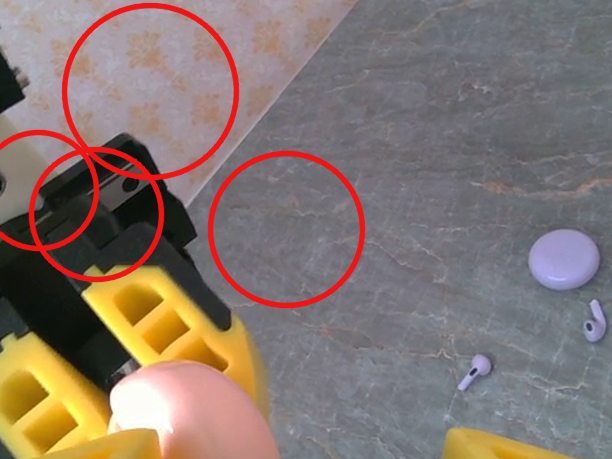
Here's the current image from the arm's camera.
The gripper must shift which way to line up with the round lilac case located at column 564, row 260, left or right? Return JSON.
{"value": "right"}
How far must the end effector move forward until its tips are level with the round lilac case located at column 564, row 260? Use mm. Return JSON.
{"value_mm": 275}
